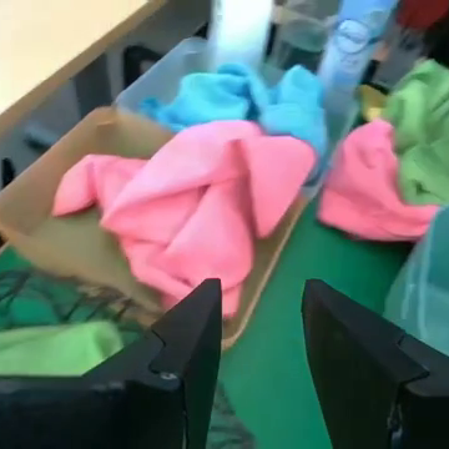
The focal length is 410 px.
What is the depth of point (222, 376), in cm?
36.5
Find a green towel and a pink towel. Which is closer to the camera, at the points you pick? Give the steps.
Green towel: at (49, 349), depth ≈ 26.8 cm
Pink towel: at (190, 201), depth ≈ 39.0 cm
Comparison: 26.8 < 39.0
Closer to the camera: green towel
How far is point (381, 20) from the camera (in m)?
0.473
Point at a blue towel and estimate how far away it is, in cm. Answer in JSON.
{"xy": [228, 94], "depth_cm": 45.2}
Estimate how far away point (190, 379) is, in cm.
6.5
